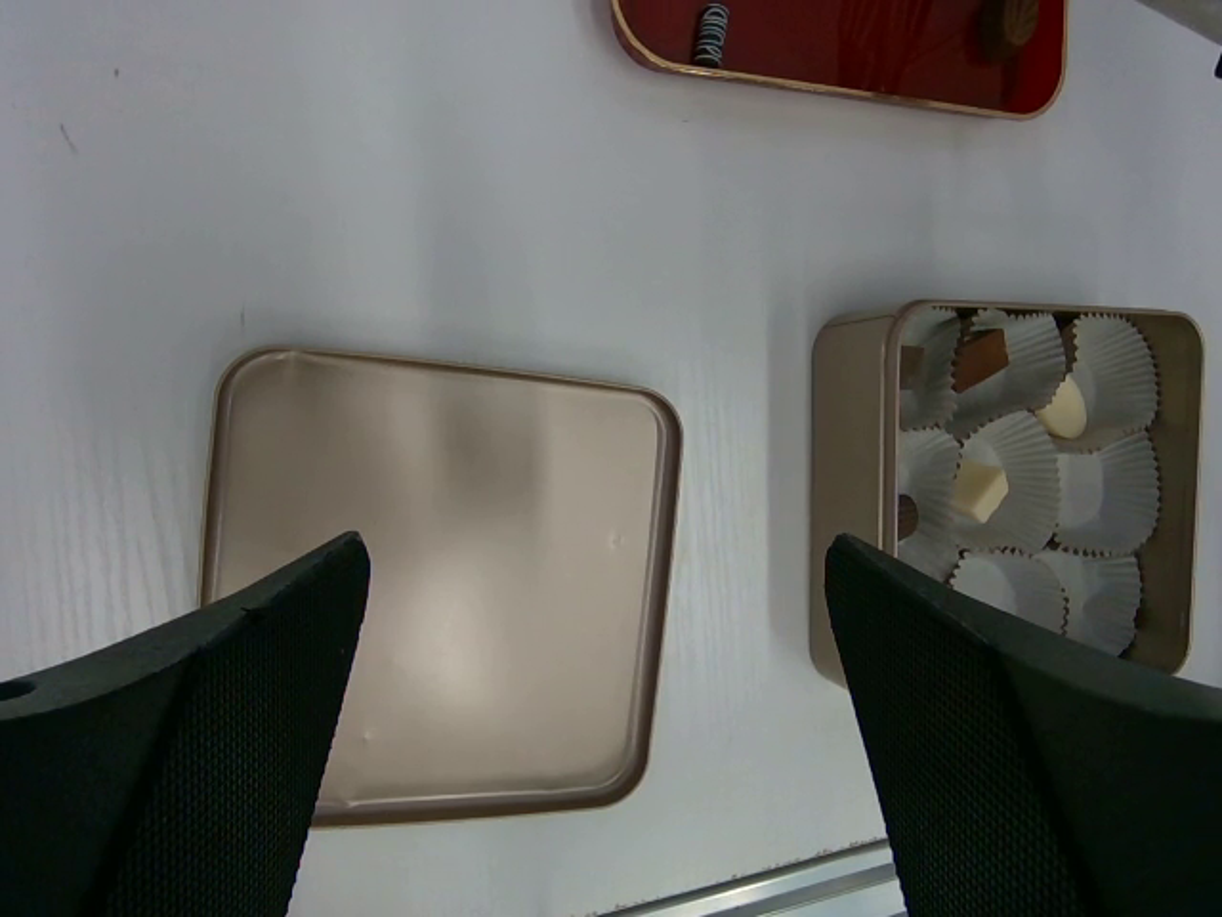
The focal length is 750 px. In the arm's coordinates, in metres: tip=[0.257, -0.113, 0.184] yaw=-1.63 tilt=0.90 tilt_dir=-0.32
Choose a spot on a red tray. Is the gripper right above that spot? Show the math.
Red tray: at (909, 52)
Spot straight below the gripper: (473, 497)
Offset right in the image ≈ 0.209 m
Offset up in the image ≈ 0.214 m
Image right, in the arm's axes = (cos(yaw), sin(yaw)) = (cos(-1.63), sin(-1.63)) = (-0.059, -0.998)
Image up, in the arm's axes = (-sin(yaw), cos(yaw)) = (0.998, -0.059)
Move = offset right * image right + offset up * image up = 0.209 * (-0.059, -0.998) + 0.214 * (0.998, -0.059) = (0.201, -0.221) m
Goal = tip + move = (0.257, -0.113) + (0.201, -0.221) = (0.458, -0.334) m
Distance to move = sqrt(0.201^2 + (-0.221)^2) = 0.299 m
Lined up (within 0.02 m)? 0.299 >= 0.02, so no
